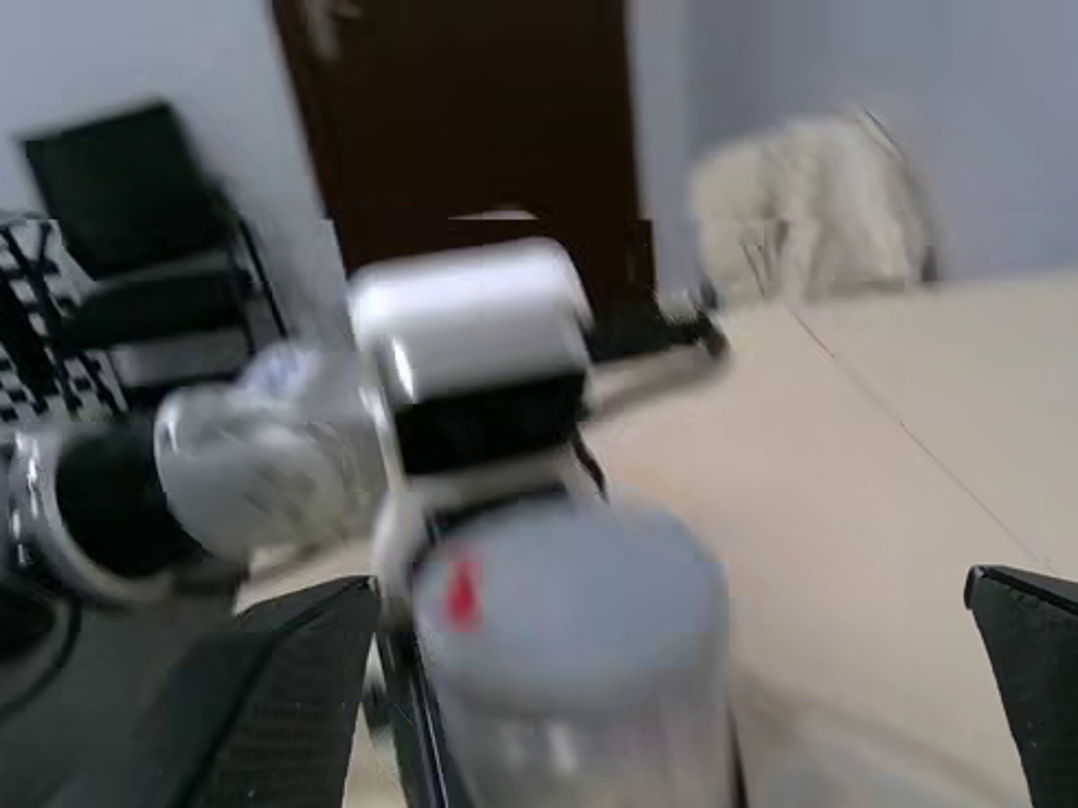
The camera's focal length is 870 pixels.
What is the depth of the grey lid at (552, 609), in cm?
12.9
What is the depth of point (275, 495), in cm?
26.6
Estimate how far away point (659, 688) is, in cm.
11.5
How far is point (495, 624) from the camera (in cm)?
12.1
